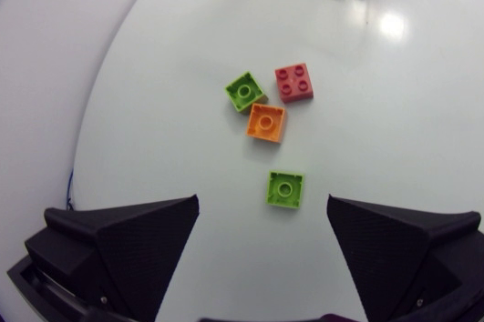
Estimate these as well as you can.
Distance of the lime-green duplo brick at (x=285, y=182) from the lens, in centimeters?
18.5 centimeters.

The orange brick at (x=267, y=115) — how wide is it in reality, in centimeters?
3.3 centimeters.

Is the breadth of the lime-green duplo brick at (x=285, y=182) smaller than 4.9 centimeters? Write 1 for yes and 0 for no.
1

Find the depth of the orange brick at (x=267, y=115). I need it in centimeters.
19.9 centimeters.

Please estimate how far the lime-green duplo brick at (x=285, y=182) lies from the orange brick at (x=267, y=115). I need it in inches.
2.6 inches.

